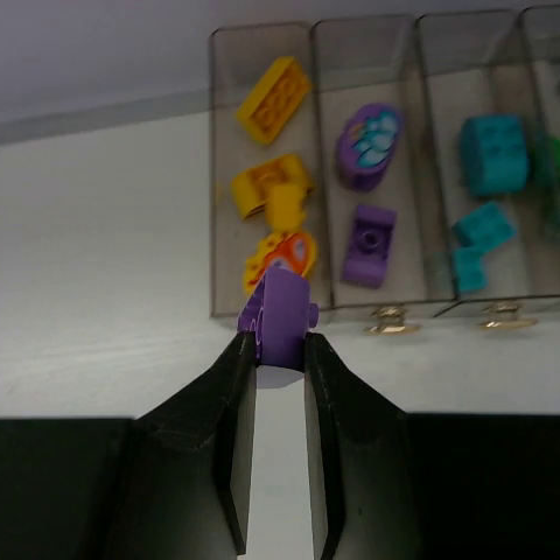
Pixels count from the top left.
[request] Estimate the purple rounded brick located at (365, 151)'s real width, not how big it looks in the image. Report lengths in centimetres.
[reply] I'd put it at 4.2 cm.
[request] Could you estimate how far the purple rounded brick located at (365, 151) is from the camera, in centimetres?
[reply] Approximately 34.9 cm.
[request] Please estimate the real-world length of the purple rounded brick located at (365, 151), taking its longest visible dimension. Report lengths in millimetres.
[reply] Looks like 68 mm.
